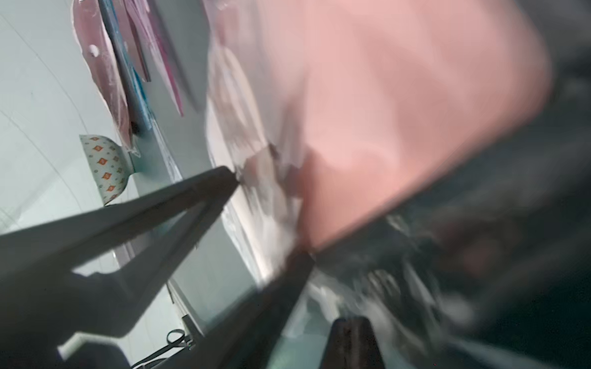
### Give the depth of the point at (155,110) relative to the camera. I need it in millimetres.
The point at (155,110) is at a depth of 299 mm.

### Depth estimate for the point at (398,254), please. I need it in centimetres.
The point at (398,254) has a depth from the camera of 8.5 cm.

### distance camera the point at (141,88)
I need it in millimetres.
The distance from the camera to the point at (141,88) is 320 mm.

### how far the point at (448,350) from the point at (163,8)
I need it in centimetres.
Measured in 3D, the distance from the point at (448,350) to the point at (163,8) is 20.4 cm.

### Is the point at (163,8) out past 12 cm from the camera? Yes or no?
yes

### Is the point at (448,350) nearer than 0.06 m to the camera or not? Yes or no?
no

